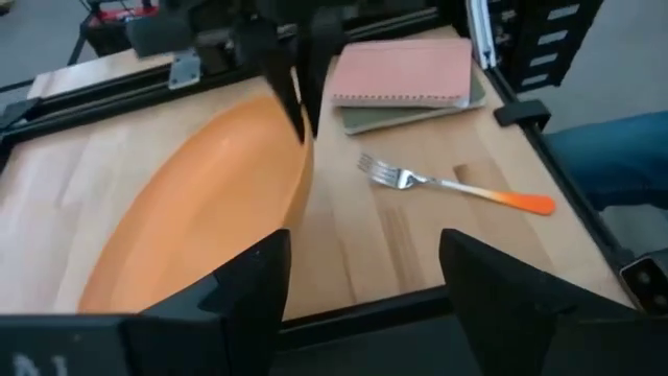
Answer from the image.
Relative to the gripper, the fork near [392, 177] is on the right.
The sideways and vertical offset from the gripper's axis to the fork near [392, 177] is 5.3 cm to the right and 6.1 cm down.
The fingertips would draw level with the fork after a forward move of 27.0 cm.
